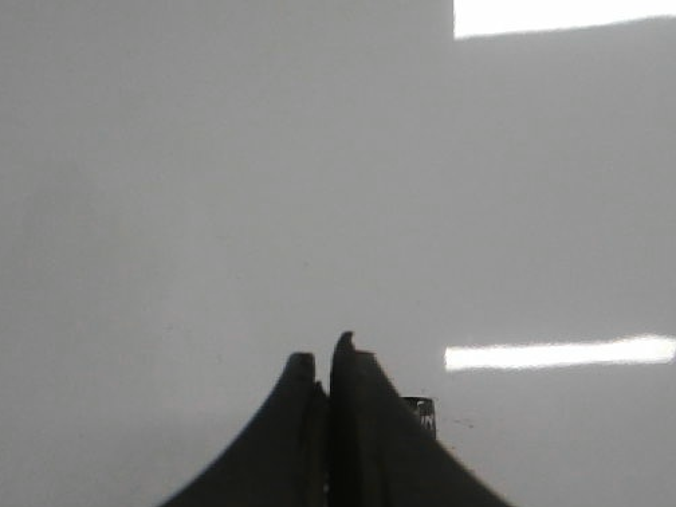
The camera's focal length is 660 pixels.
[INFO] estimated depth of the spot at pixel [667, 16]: 0.416 m.
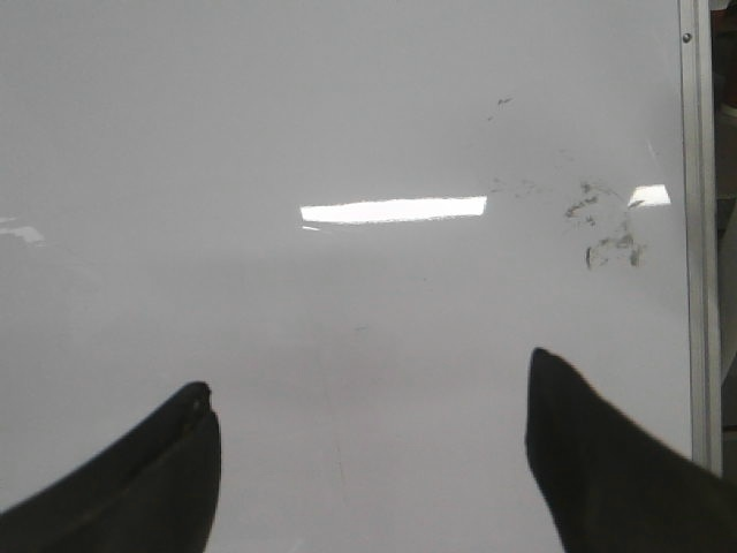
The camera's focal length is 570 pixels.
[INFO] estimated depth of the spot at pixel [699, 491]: 0.071 m.
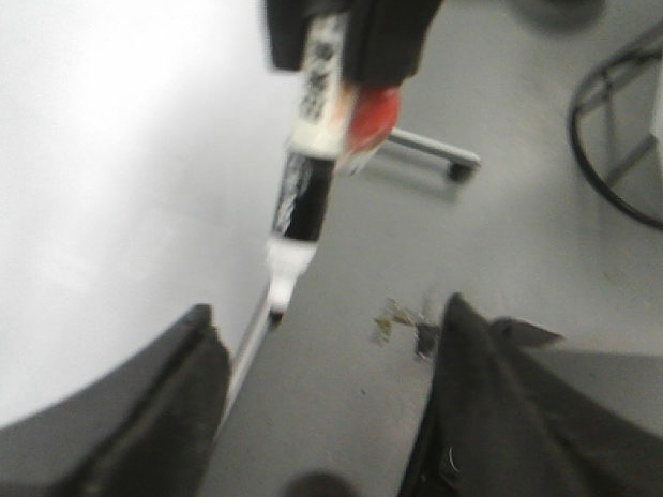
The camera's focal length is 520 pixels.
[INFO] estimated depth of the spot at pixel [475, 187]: 1.257 m.
